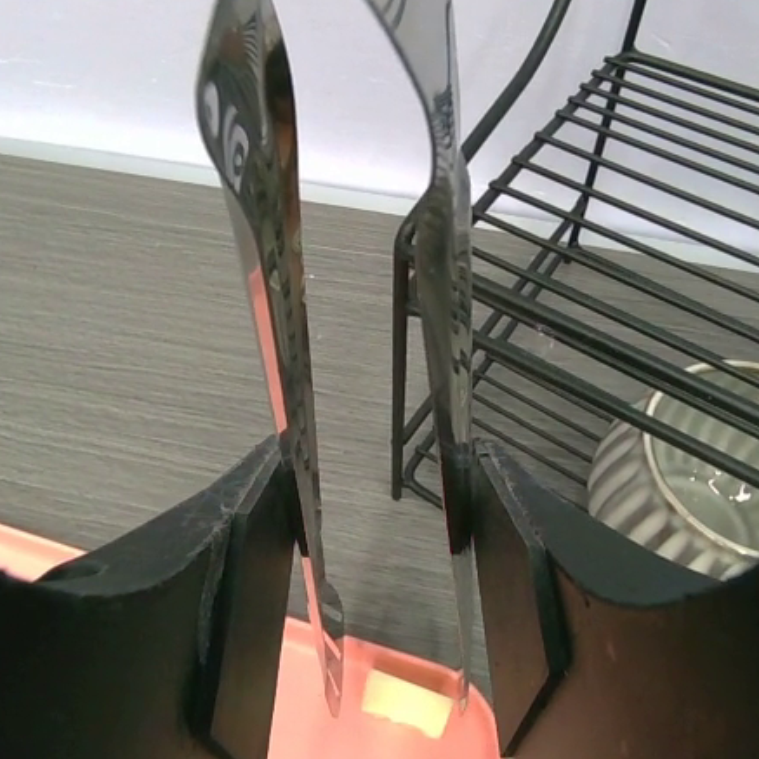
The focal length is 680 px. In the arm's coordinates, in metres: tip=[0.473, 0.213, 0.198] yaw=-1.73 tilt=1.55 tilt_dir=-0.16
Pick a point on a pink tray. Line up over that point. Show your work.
Pink tray: at (356, 751)
Spot straight below the gripper: (393, 671)
Gap right in the image ~ -0.014 m
Gap up in the image ~ -0.028 m
Image right, in the arm's axes = (cos(yaw), sin(yaw)) = (cos(-1.73), sin(-1.73)) = (-0.159, -0.987)
Image up, in the arm's axes = (-sin(yaw), cos(yaw)) = (0.987, -0.159)
Move = gap right * image right + gap up * image up = -0.014 * (-0.159, -0.987) + (-0.028) * (0.987, -0.159) = (-0.025, 0.018) m
Goal = tip + move = (0.473, 0.213) + (-0.025, 0.018) = (0.448, 0.231) m
Distance to move = sqrt((-0.025)**2 + 0.018**2) = 0.031 m
Lined up already (within 0.02 m)? 0.031 >= 0.02, so no
